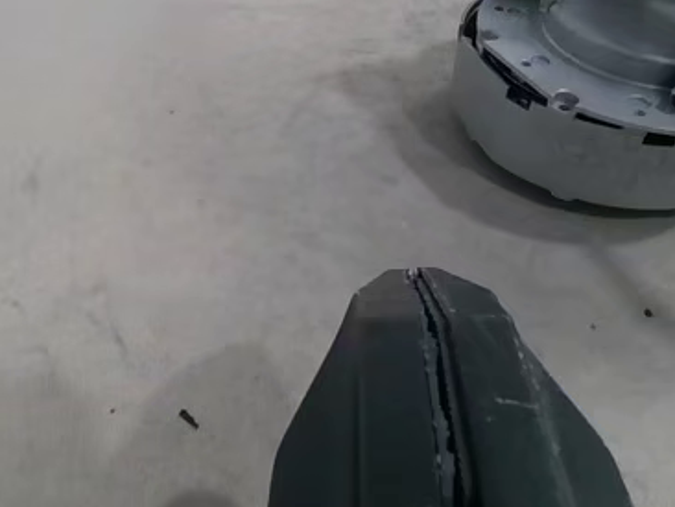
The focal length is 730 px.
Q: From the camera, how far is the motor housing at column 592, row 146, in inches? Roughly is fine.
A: 7
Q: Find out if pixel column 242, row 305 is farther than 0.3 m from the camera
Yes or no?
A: No.
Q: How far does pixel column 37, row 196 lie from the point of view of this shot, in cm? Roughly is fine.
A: 17
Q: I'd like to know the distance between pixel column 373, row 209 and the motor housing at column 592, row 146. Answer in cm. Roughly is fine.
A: 5
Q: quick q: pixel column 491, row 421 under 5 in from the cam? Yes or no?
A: Yes.
